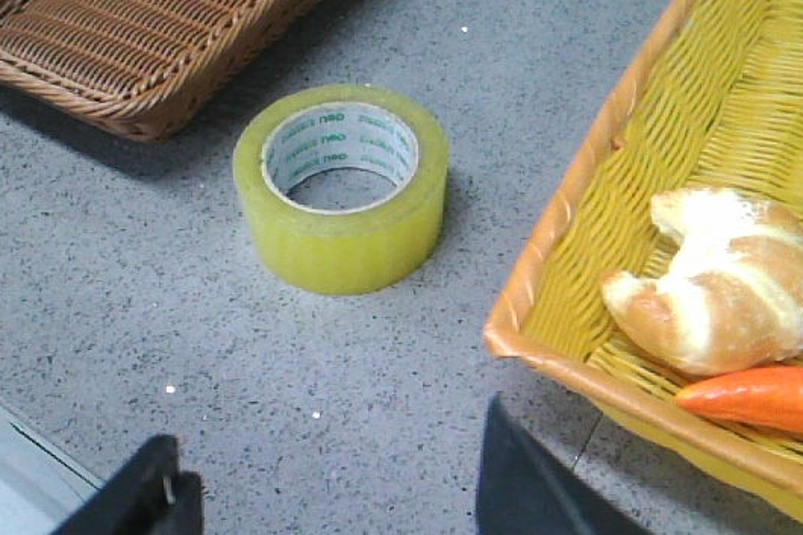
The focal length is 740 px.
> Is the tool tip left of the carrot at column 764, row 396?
yes
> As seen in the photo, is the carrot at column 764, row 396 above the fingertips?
yes
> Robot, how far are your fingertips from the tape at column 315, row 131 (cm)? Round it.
32 cm
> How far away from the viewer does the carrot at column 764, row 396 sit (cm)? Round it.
30 cm
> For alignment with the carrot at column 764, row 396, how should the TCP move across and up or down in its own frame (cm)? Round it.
17 cm right, 8 cm down
